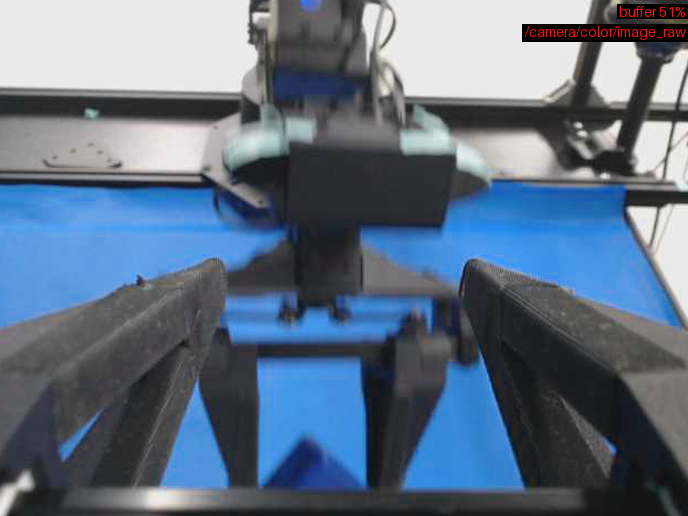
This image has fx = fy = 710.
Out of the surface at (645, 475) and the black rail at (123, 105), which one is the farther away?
The black rail at (123, 105).
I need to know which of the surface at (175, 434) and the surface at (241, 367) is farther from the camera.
The surface at (241, 367).
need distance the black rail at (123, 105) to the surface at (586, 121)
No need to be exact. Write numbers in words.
Five hundred thirty-three millimetres.
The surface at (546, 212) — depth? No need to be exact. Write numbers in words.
Six hundred seventy-two millimetres.
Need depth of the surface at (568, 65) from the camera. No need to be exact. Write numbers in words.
Eight hundred sixty-nine millimetres.
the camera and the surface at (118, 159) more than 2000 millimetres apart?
Nope.
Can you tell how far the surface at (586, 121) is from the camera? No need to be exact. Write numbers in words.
Eight hundred twenty-seven millimetres.
